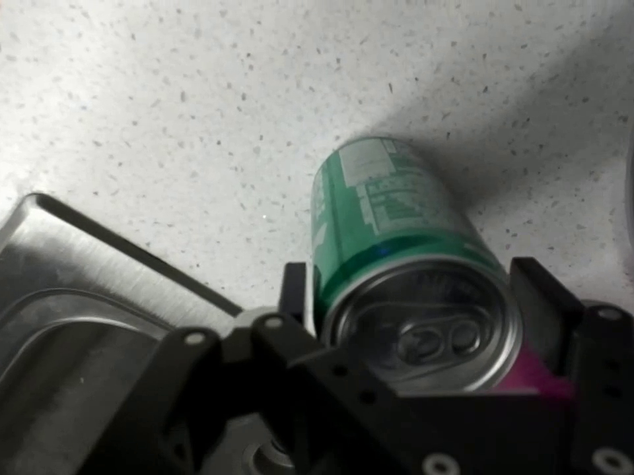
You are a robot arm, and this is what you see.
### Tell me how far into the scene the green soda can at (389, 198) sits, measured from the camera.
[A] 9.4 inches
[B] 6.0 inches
[B]

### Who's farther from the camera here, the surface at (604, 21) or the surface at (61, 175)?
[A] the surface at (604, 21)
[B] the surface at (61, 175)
[B]

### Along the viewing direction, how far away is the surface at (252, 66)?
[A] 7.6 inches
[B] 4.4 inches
[A]

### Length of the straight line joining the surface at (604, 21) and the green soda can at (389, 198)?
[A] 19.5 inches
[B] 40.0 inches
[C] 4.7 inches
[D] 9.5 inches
[C]

